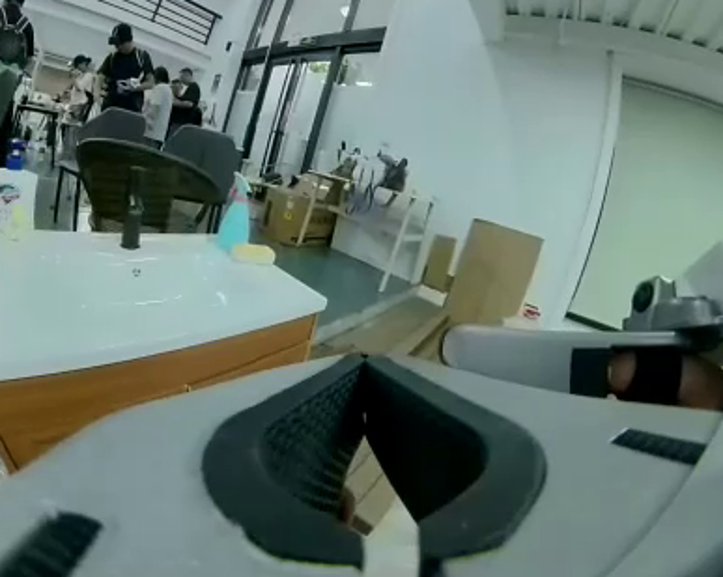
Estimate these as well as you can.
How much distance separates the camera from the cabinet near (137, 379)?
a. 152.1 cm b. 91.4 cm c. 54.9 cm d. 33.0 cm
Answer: d. 33.0 cm
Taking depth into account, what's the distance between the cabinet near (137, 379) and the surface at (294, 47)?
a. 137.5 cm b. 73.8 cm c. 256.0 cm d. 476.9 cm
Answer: d. 476.9 cm
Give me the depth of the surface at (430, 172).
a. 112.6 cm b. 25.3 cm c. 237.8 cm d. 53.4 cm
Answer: c. 237.8 cm
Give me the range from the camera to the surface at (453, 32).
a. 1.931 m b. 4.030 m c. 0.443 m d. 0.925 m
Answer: a. 1.931 m
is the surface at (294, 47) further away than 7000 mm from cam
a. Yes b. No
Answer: b. No
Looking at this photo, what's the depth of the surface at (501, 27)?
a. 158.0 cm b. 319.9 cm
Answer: a. 158.0 cm
